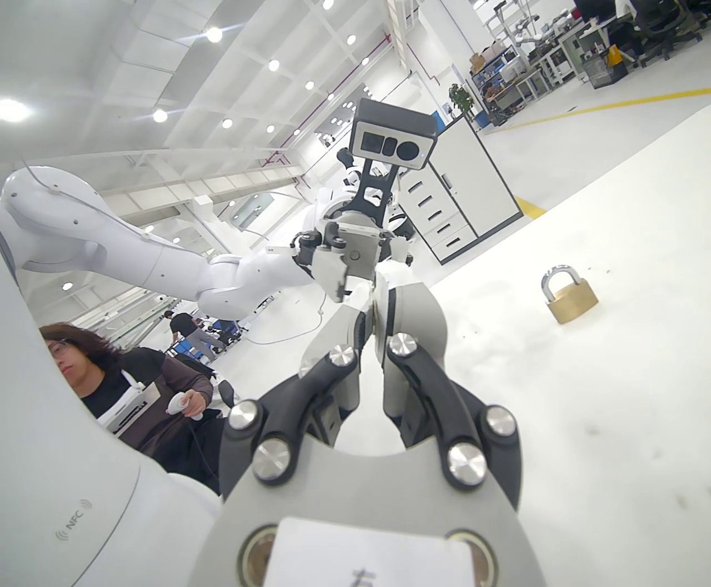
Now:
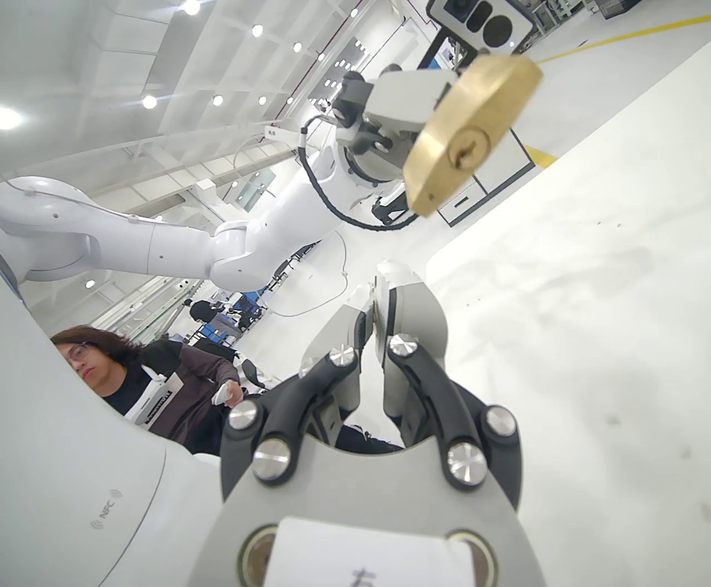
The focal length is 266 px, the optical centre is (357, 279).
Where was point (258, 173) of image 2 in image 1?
[257, 195]
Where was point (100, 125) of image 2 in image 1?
[107, 131]
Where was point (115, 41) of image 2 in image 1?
[136, 54]
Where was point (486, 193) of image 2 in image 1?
[477, 236]
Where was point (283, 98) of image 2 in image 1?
[290, 129]
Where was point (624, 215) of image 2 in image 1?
[610, 262]
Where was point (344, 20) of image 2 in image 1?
[355, 67]
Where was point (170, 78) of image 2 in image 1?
[184, 96]
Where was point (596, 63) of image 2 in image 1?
[582, 128]
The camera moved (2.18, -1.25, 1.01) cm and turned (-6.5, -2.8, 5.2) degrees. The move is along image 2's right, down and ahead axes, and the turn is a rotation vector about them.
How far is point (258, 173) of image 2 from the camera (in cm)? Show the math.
In image 1: (257, 195)
Lens distortion: small
Without the rotation = (257, 195) rotated by (6.5, 2.8, -5.2) degrees = (259, 172)
Disparity in x = 259 - 258 = 1 px, too small to triangulate
Depth by eye ≈ 550.6 cm
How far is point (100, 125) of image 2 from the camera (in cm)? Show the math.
In image 1: (107, 131)
Lens distortion: too large to triangulate
Depth by eye ≈ 302.2 cm
